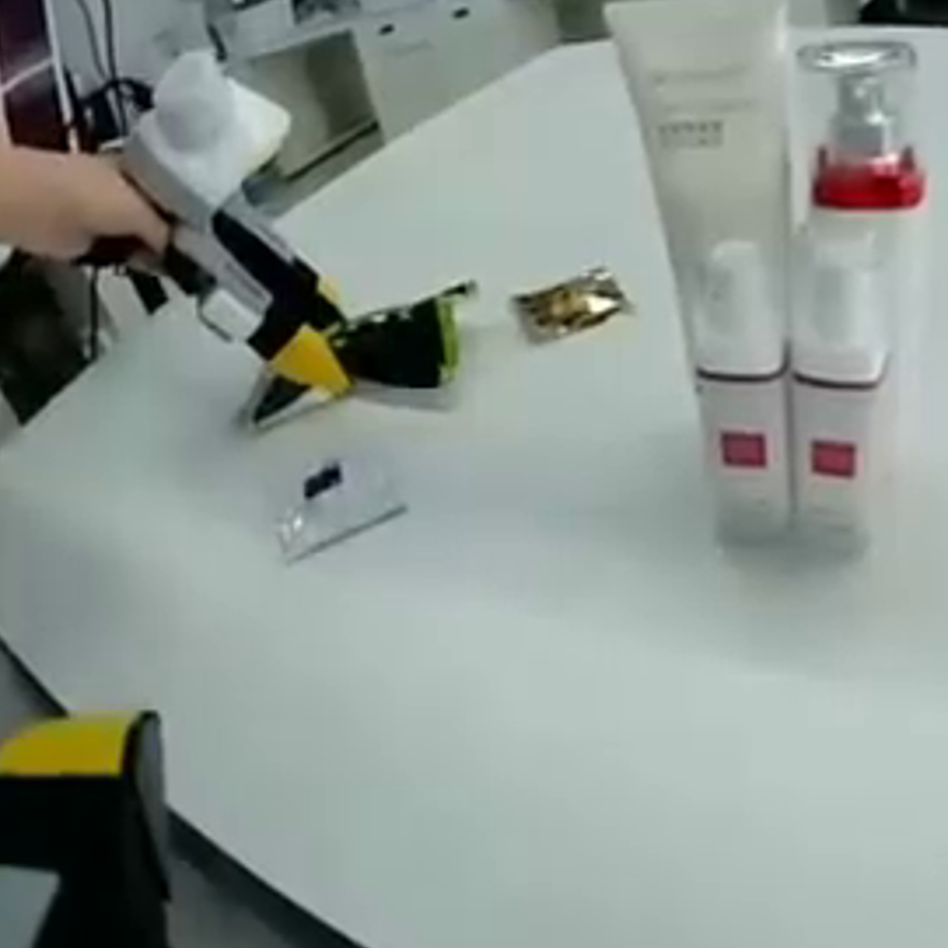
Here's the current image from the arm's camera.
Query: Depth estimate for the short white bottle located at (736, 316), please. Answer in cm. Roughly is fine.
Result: Its depth is about 21cm.
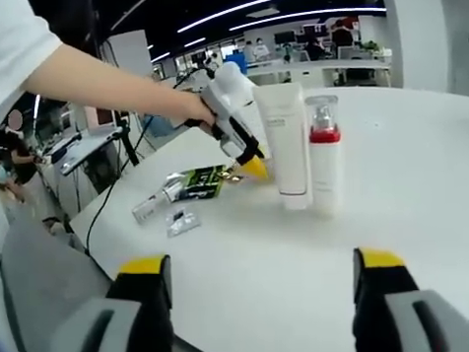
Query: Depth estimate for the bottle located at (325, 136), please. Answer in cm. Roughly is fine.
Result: Its depth is about 23cm.
